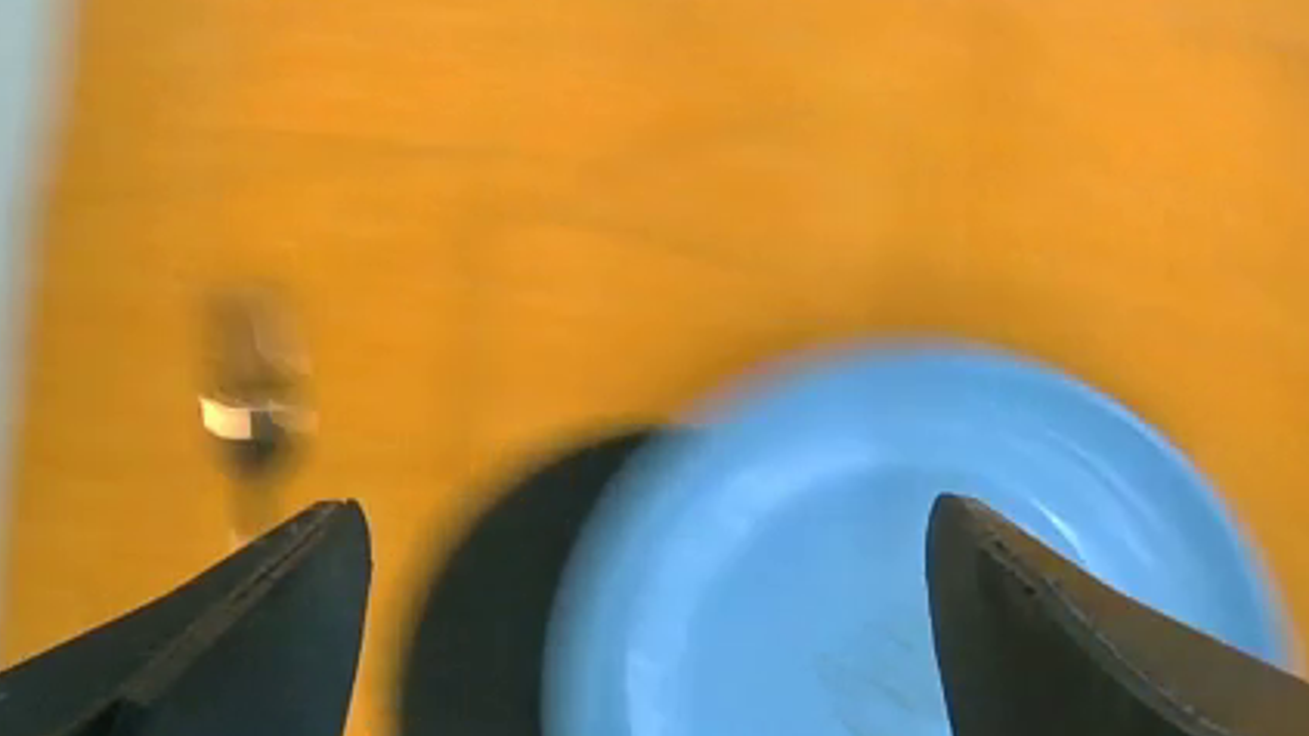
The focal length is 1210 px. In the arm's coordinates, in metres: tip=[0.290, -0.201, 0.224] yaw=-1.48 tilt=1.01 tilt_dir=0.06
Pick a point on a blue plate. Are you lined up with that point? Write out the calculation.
Blue plate: at (747, 722)
Where the gripper would land if it went straight down: (621, 538)
Offset right in the image: about 0.036 m
Offset up in the image: about -0.053 m
Image right, in the arm's axes = (cos(yaw), sin(yaw)) = (cos(-1.48), sin(-1.48)) = (0.091, -0.996)
Image up, in the arm's axes = (-sin(yaw), cos(yaw)) = (0.996, 0.091)
Move = offset right * image right + offset up * image up = 0.036 * (0.091, -0.996) + (-0.053) * (0.996, 0.091) = (-0.050, -0.041) m
Target = tip + move = (0.290, -0.201) + (-0.050, -0.041) = (0.240, -0.242) m
Distance to move = sqrt((-0.050)^2 + (-0.041)^2) = 0.065 m
Lined up (within 0.02 m)? 0.065 >= 0.02, so no
